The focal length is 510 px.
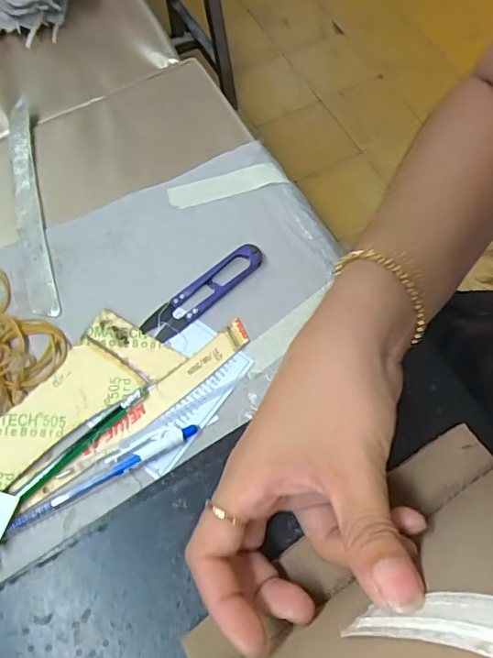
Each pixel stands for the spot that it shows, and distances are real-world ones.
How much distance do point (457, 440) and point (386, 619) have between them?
0.125 metres

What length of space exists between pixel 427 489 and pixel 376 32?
156.5cm

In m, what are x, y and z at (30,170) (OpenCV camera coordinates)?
(-0.161, -0.118, 0.385)

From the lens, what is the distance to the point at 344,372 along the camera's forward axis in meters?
0.203

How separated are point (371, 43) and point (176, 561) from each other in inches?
62.44

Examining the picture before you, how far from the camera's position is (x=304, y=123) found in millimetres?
1342

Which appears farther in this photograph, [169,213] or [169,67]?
[169,67]

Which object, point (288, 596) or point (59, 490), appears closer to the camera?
point (288, 596)

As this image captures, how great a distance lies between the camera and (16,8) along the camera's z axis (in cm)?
42.9

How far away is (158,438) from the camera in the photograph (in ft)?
1.022

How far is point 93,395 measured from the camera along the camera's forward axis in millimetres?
324

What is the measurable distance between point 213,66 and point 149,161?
1058 mm

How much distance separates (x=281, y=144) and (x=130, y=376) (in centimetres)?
111.1

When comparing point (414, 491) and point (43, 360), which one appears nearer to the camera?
point (414, 491)

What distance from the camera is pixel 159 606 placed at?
0.800ft

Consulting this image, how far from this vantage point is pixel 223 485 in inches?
8.26

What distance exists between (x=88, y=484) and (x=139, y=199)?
203 millimetres

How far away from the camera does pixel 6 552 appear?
291 millimetres

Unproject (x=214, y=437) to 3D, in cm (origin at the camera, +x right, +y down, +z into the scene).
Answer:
(-2.0, 6.7, 32.0)

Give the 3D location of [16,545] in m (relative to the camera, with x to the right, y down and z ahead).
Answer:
(-0.131, 0.123, 0.292)

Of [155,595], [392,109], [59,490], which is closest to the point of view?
[155,595]

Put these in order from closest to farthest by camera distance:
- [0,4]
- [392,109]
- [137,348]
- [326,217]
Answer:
[137,348] → [0,4] → [326,217] → [392,109]

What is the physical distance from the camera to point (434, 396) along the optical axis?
0.284m
